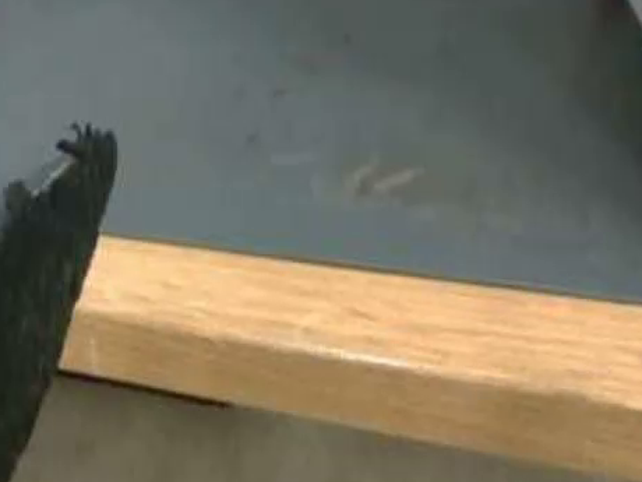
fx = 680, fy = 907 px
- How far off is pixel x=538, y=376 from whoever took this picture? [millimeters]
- 203 millimeters or so.
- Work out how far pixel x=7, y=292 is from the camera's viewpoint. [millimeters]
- It's roughly 92 millimeters from the lens.
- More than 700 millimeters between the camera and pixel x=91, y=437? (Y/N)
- Y
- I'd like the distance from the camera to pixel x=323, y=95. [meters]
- The camera is 0.320 meters from pixel x=323, y=95.
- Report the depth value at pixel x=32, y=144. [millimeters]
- Estimated at 307 millimeters.
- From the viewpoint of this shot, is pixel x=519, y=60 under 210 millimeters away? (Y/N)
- N
